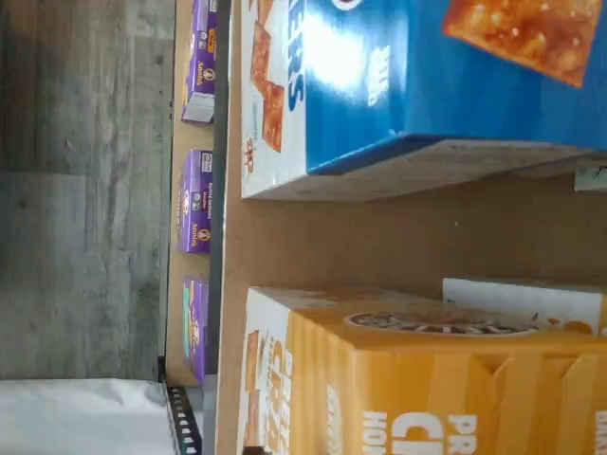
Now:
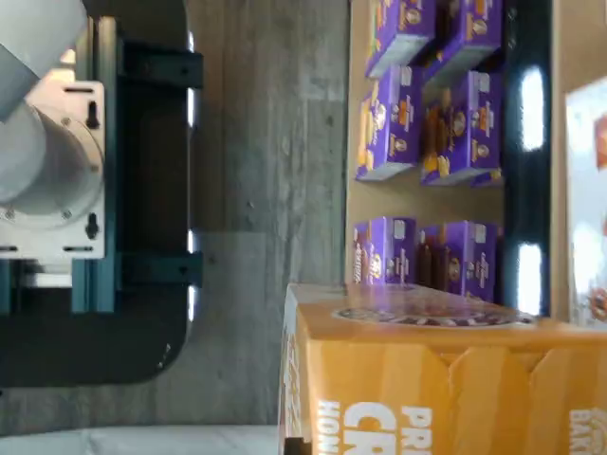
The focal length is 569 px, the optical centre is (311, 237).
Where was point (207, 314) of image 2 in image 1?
[17, 263]
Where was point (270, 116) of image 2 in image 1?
[92, 50]
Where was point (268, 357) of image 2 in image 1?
[89, 308]
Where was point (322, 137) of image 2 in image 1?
[151, 77]
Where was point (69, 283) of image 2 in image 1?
out of view
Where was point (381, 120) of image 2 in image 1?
[191, 49]
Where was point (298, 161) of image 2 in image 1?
[123, 101]
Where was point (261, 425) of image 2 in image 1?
[79, 378]
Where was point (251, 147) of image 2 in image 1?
[70, 83]
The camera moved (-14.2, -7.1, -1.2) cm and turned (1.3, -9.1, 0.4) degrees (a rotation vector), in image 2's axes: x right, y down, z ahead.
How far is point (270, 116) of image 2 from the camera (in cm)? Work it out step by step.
Same point in image 1: (92, 50)
Lens distortion: small
With the camera's turn undone = (92, 50) rotated by (-1.3, 9.1, -0.4) degrees = (191, 74)
Shift in x = 191 - 270 = -79 px
Pixels from centre = 191 - 311 = -120 px
Depth = (focal length * move right - pixels from centre * move ahead) / shift = (569 * (-14.2) - (-120) * (-1.2)) / (-79) = (-8079.8 - 144) / (-79) = -8223.8 / (-79) = 104.1 cm
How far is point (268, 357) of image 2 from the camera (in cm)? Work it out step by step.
Same point in image 1: (89, 308)
Lens distortion: small
With the camera's turn undone = (89, 308) rotated by (-1.3, 9.1, -0.4) degrees = (188, 319)
Shift in x = 188 - 268 = -80 px
Pixels from centre = 188 - 311 = -123 px
Depth = (focal length * move right - pixels from centre * move ahead) / shift = (569 * (-14.2) - (-123) * (-1.2)) / (-80) = (-8079.8 - 147.6) / (-80) = -8227.4 / (-80) = 102.8 cm
